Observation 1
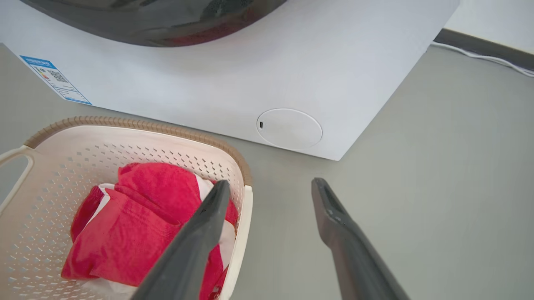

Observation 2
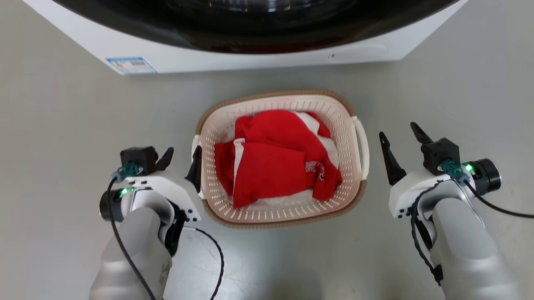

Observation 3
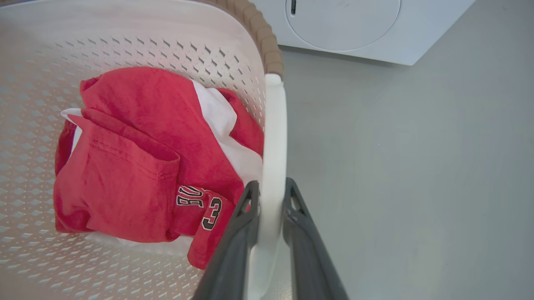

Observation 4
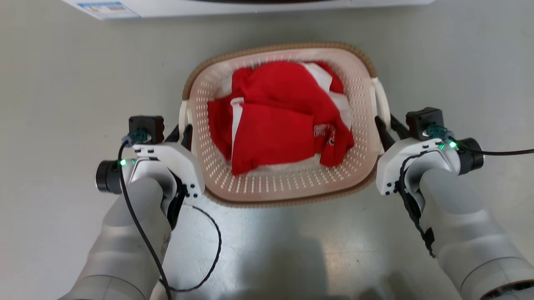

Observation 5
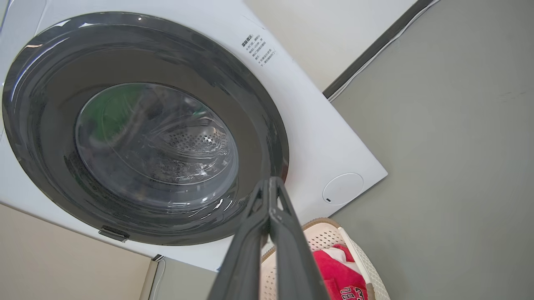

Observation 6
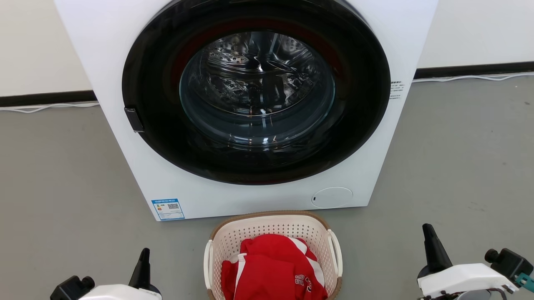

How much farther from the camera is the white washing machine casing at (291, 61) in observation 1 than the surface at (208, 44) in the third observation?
6.8 centimetres
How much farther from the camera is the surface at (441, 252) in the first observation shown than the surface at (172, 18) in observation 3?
21.0 centimetres
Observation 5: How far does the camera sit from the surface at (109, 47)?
about 25.7 centimetres
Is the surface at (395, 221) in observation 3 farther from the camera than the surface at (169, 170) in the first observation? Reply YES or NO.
NO
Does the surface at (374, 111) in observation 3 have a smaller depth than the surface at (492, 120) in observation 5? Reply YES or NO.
YES
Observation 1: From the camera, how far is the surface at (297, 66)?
about 21.4 centimetres
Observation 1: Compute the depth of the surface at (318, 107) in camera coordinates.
about 26.7 centimetres
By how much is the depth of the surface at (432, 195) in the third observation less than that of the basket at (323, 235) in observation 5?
23.1 centimetres
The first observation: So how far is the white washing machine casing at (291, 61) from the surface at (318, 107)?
about 7.9 centimetres
